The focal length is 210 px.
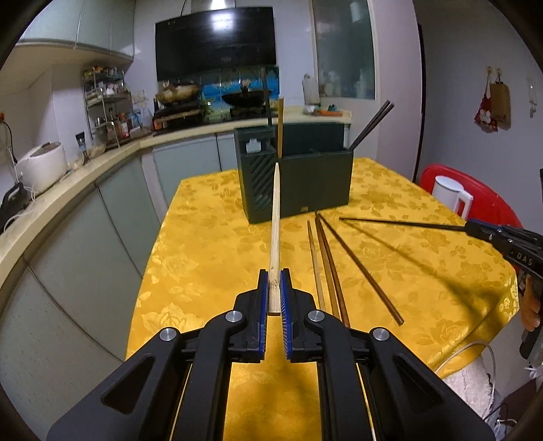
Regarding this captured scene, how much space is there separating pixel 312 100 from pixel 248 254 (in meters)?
1.458

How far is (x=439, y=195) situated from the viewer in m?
0.597

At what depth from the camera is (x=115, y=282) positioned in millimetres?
613

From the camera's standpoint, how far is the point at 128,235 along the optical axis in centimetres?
78.0

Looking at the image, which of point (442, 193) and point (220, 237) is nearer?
point (220, 237)

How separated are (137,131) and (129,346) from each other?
1.357 metres

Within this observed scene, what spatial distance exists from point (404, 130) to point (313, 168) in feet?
2.868

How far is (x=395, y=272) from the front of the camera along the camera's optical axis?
25.3 cm

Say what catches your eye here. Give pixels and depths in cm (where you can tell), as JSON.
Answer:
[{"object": "bamboo stick", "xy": [280, 127], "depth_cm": 28.4}, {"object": "rice cooker", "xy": [42, 166]}, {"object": "pale bamboo chopstick", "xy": [276, 217], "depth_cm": 17.1}, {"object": "dark green utensil holder", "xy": [305, 183], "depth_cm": 35.9}, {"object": "kitchen counter", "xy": [61, 190]}]

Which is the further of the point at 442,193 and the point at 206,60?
the point at 206,60

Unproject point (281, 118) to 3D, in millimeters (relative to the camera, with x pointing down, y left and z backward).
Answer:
(-153, -15, -272)

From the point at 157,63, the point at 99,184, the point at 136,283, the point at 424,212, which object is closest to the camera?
the point at 424,212

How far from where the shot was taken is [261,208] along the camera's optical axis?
0.362 meters

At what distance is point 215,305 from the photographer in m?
0.233

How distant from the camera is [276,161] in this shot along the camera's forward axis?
1.054 ft

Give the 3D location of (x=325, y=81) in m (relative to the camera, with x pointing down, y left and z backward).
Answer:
(-1.047, -0.395, -1.228)

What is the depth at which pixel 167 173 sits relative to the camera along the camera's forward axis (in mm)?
1038

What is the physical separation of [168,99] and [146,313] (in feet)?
4.002
